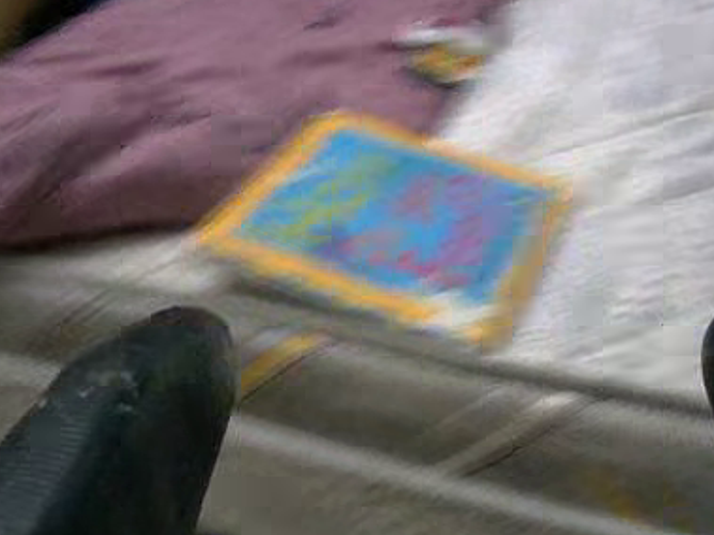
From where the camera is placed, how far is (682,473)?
355 mm

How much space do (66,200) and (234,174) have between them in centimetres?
10.7

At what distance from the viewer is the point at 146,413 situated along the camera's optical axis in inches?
2.87

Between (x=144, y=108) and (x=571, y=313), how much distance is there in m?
0.32

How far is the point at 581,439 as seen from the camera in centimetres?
37.3

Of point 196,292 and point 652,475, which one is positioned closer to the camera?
point 652,475

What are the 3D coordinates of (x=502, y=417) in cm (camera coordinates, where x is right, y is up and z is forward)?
(7.5, -7.8, 38.8)

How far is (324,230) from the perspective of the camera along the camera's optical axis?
1.555ft

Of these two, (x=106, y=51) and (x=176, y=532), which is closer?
(x=176, y=532)

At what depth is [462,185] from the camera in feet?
1.67

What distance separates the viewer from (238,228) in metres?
0.47

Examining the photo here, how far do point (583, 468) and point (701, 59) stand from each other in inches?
17.98

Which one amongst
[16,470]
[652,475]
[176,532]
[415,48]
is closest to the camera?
[16,470]

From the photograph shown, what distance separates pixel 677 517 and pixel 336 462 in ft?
0.61

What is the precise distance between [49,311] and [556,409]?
1.080 ft

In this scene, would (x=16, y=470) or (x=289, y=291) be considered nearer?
(x=16, y=470)

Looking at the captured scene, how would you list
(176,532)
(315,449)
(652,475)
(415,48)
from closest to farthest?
(176,532) < (652,475) < (315,449) < (415,48)

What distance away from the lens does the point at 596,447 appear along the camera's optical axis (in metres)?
0.37

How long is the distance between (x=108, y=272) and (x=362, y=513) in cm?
22.5

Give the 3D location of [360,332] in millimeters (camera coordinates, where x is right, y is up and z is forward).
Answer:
(2, -36, 423)

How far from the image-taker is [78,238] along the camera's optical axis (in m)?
0.54

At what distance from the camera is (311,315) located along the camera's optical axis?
1.436ft

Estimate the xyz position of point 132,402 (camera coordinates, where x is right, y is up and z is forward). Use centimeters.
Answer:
(-2.0, -1.2, 7.1)
